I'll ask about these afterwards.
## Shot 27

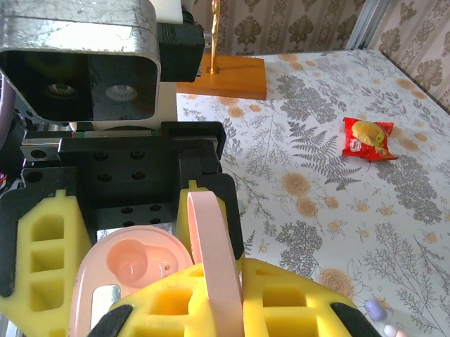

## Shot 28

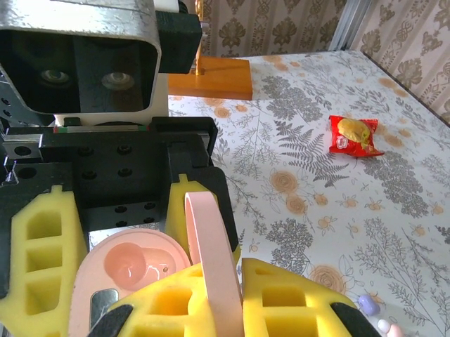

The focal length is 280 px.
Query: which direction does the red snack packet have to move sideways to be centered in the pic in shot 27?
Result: left
